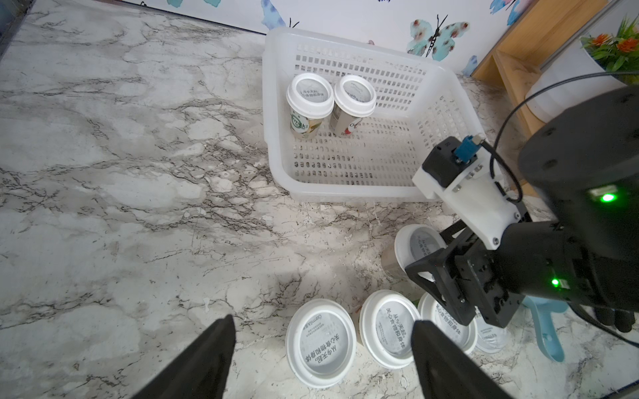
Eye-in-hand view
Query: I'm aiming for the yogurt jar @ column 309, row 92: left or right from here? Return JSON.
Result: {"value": "left"}
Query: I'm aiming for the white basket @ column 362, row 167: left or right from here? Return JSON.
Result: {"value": "right"}
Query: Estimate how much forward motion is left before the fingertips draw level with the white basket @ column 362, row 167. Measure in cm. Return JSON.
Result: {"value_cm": 32.7}
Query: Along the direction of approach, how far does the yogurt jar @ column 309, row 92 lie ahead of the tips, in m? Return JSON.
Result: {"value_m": 0.311}
